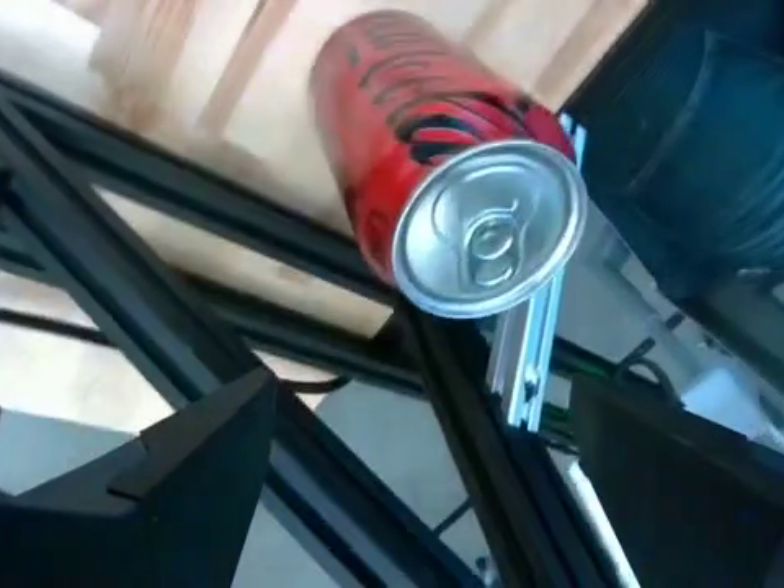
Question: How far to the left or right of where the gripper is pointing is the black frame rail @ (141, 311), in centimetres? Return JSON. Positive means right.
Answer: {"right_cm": -7.7}

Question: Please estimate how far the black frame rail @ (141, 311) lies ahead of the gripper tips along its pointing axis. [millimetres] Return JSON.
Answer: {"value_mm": 45}

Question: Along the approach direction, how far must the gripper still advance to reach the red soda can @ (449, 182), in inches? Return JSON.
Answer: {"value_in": 1.5}

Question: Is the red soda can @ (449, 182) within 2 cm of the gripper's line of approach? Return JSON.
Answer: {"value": false}

